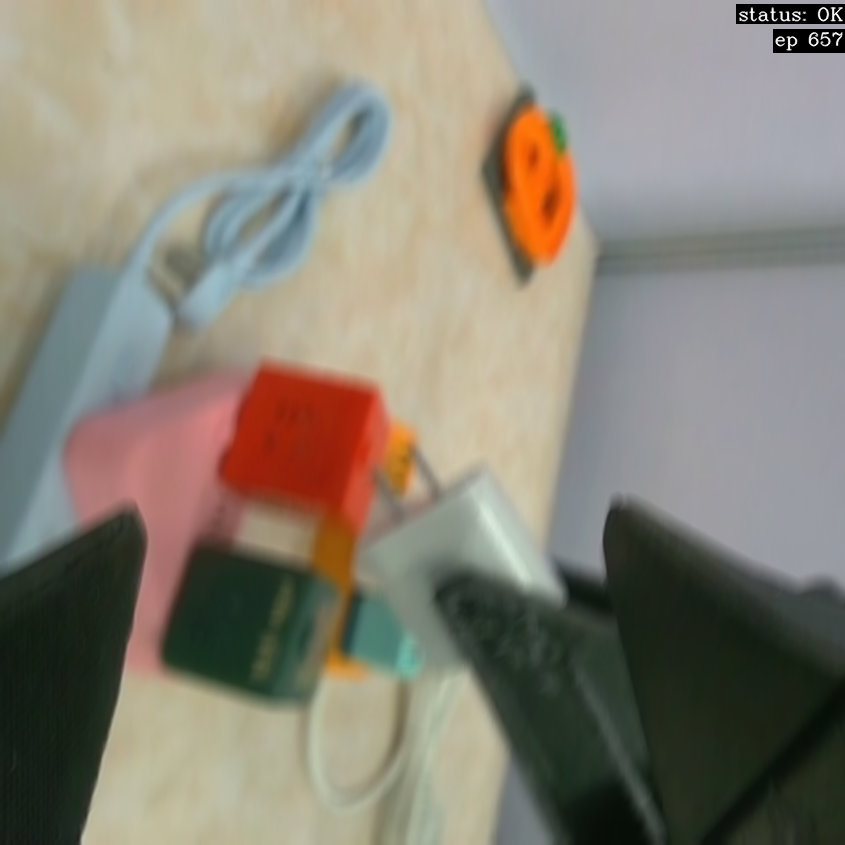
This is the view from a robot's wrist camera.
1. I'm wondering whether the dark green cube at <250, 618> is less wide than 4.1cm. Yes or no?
no
